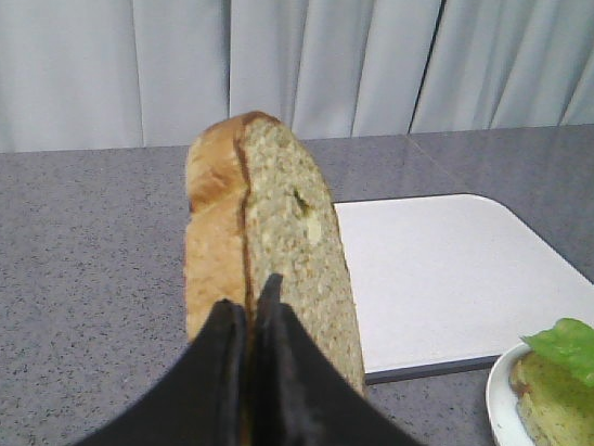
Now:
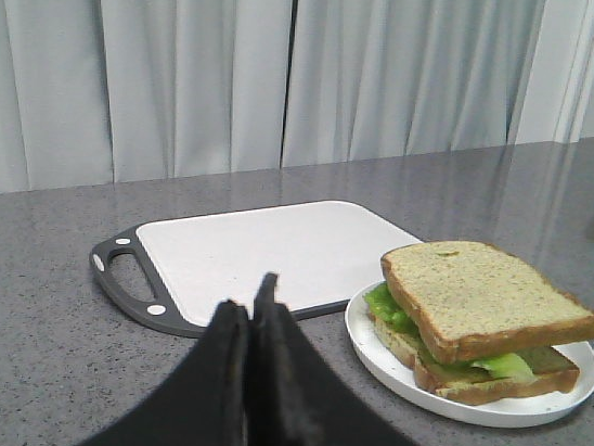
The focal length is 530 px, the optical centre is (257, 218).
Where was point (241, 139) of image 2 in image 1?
[368, 100]
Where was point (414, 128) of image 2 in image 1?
[578, 94]
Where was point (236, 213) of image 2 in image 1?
[358, 203]
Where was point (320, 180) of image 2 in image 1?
[454, 157]
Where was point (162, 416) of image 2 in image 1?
on the gripper
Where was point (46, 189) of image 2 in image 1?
[159, 146]
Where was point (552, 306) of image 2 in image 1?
out of view
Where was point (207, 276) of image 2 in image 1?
hidden
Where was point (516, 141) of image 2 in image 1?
out of view
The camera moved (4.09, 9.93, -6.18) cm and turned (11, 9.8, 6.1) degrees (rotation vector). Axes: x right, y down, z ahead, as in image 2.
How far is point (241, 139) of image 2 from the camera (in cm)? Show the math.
Match in image 1: (368, 100)
Lens distortion: small
Without the rotation = (368, 100) rotated by (-11, -9.8, -6.1) degrees = (267, 199)
Shift in y = 199 - 139 = 60 px
Pixels from centre = 199 - 218 = -19 px
Depth = (focal length * move down - pixels from centre * move ahead) / shift = (530 * 9.93 - (-19) * (-6.18)) / 60 = (5262.9 - 117.42) / 60 = 5145.48 / 60 = 85.8 cm
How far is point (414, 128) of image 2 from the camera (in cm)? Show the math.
Match in image 1: (578, 94)
Lens distortion: small
Without the rotation = (578, 94) rotated by (-11, -9.8, -6.1) degrees = (450, 178)
Shift in y = 178 - 128 = 50 px
Pixels from centre = 178 - 218 = -40 px
Depth = (focal length * move down - pixels from centre * move ahead) / shift = (530 * 9.93 - (-40) * (-6.18)) / 50 = (5262.9 - 247.2) / 50 = 5015.7 / 50 = 100.3 cm
